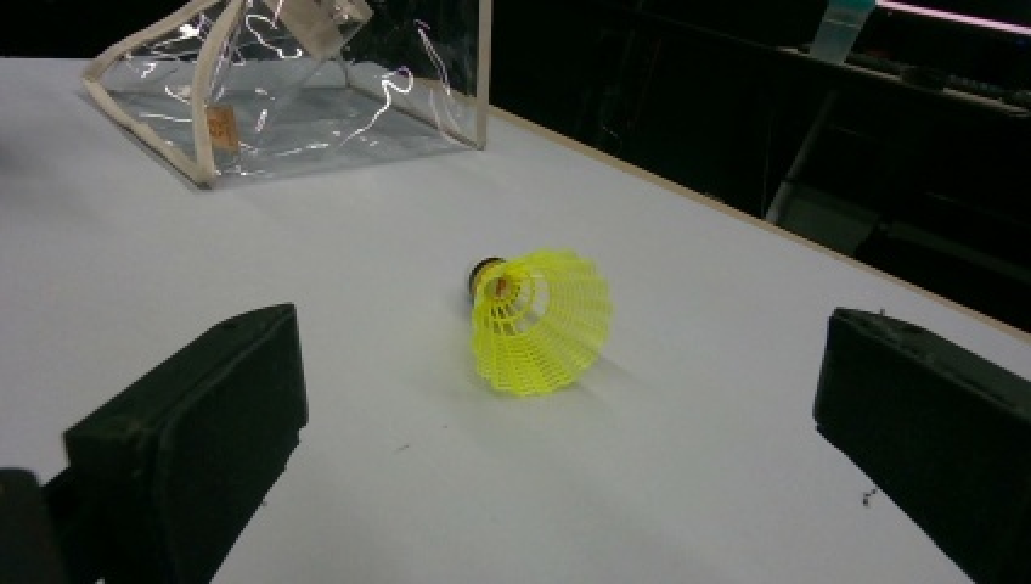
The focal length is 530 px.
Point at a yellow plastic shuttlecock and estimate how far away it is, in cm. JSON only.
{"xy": [543, 307], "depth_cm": 27.4}
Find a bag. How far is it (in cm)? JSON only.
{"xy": [339, 79], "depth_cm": 56.8}
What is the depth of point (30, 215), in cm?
26.9
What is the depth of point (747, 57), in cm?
105.7
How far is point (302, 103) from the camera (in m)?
0.498
